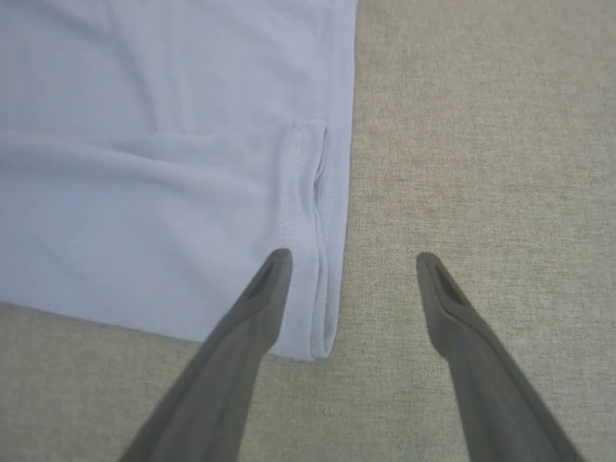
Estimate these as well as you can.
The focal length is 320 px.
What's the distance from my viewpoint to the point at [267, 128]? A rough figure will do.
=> Roughly 0.18 metres from the viewpoint.
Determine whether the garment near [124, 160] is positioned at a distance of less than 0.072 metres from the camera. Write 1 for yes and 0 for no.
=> 0
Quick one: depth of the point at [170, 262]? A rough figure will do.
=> I'd say 0.16 metres.
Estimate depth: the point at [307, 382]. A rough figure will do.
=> Maybe 0.14 metres.
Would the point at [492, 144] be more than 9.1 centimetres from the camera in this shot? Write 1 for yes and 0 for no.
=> 1
